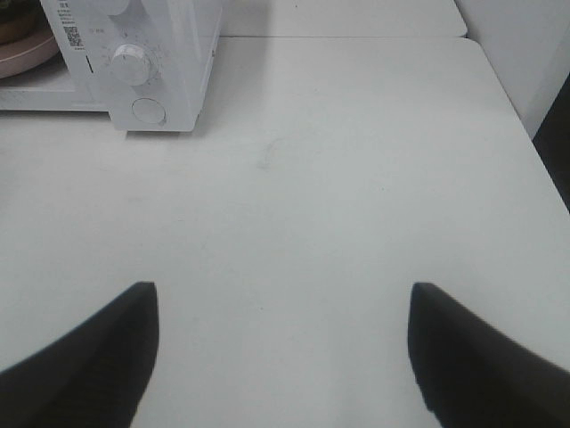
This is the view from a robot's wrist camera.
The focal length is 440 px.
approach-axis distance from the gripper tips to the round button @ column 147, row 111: 15.8 in
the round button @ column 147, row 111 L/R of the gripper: left
